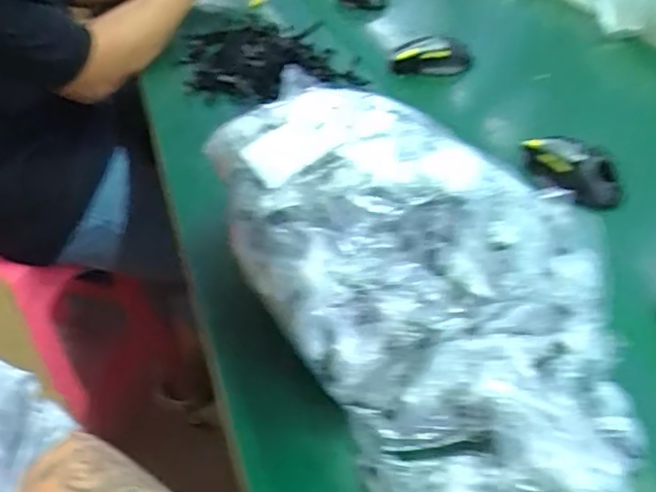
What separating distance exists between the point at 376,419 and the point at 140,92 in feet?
2.149

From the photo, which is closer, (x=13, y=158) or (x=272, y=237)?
(x=272, y=237)

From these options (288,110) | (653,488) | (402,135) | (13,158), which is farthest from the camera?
(13,158)

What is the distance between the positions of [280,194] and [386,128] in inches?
3.61

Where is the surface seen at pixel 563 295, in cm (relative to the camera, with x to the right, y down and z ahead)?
(16.4, 3.4, 43.8)

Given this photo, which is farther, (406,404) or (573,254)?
(573,254)

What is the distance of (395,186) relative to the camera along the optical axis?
417 millimetres

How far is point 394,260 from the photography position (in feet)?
1.395

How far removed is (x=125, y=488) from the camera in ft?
1.136

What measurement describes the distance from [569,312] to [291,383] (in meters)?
0.219

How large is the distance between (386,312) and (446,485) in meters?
0.115

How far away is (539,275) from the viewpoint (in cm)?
43.2

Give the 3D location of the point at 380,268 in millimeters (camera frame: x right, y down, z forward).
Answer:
(35, 15, 421)

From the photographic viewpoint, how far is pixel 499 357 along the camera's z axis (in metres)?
0.394

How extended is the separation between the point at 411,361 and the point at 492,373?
2.17 inches

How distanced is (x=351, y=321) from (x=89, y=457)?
0.593 feet

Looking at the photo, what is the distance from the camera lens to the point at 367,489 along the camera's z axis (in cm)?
39.5

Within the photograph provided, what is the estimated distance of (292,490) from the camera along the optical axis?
41.7 cm

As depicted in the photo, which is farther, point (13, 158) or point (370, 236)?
point (13, 158)

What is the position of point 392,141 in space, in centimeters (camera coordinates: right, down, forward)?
(4.6, -7.4, 44.3)

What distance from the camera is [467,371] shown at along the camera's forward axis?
1.284 ft

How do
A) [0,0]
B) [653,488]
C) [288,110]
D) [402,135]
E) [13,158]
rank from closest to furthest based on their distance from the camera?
[653,488] < [402,135] < [288,110] < [0,0] < [13,158]

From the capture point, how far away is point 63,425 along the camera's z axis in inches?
14.49
